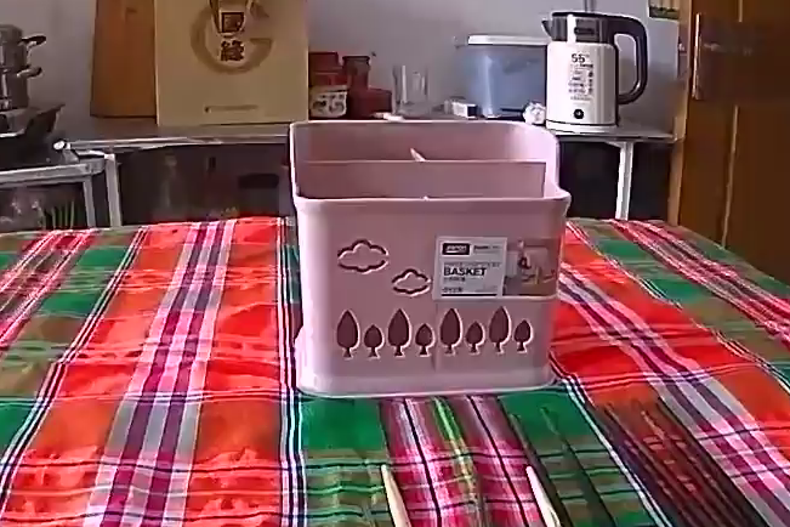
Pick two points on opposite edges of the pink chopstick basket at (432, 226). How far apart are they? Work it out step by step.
Physical size ≈ 14.0 cm
Opposite edges: (300, 259), (559, 256)
Apparent size = sqrt((559 - 300)^2 + (259 - 256)^2) = 259 px
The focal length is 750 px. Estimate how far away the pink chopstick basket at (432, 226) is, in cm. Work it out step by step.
Depth = focal length * physical size / apparent size = 750 * 14.0 / 259 = 40.5 cm
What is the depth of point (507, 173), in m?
0.42
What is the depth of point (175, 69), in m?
1.42
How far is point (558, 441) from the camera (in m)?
0.35
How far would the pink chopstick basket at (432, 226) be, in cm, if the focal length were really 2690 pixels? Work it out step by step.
Depth = focal length * physical size / apparent size = 2690 * 14.0 / 259 = 145.4 cm
